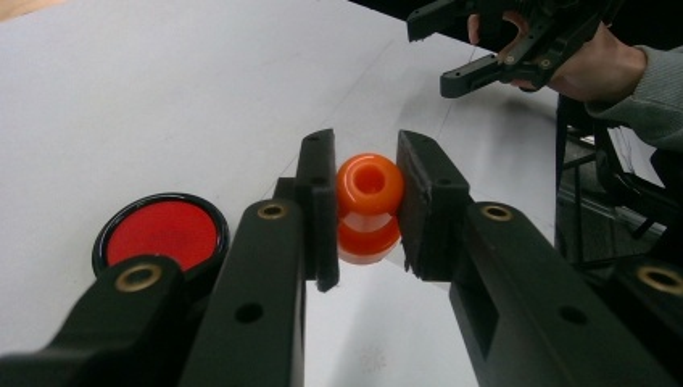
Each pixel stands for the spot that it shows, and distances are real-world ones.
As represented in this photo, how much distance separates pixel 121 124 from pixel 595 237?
1.488 m

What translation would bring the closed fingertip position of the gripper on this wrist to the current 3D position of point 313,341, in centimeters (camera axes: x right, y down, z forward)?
(-2.0, 8.2, 7.5)

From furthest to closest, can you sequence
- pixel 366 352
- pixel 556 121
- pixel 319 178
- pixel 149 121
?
pixel 556 121 → pixel 149 121 → pixel 366 352 → pixel 319 178

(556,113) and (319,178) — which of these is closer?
(319,178)

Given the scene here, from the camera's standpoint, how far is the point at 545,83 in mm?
246

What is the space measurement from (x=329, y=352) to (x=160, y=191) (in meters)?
0.146

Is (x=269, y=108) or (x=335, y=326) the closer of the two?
(x=335, y=326)

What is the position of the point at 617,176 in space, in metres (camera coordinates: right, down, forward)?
(0.598, -0.037, 0.750)

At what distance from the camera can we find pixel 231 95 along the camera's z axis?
0.971ft

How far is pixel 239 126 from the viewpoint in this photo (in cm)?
27.4

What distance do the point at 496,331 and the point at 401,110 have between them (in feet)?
0.933

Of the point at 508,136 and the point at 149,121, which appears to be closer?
the point at 149,121

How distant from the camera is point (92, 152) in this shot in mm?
235

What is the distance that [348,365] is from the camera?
17.8 centimetres

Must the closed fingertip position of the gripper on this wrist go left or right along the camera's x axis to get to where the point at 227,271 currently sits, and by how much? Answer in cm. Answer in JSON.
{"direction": "left", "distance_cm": 2.4}

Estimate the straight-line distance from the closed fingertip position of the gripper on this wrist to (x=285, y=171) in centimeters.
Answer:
15.2

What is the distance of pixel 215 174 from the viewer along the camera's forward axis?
0.241 meters

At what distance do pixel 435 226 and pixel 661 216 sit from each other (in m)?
0.920

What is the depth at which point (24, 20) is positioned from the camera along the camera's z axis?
310 millimetres

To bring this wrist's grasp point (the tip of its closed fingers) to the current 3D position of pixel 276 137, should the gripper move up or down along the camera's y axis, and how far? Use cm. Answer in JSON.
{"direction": "up", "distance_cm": 3.9}

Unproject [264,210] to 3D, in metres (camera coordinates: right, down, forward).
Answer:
(-0.017, 0.004, 0.076)

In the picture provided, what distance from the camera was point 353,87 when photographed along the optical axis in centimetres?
33.6

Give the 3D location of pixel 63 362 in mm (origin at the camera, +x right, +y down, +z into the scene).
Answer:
(-31, 19, 38)

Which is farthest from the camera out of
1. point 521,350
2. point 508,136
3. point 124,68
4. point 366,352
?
point 508,136

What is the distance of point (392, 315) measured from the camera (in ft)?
0.654

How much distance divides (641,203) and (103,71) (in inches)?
37.62

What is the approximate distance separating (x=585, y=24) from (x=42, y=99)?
38.8 centimetres
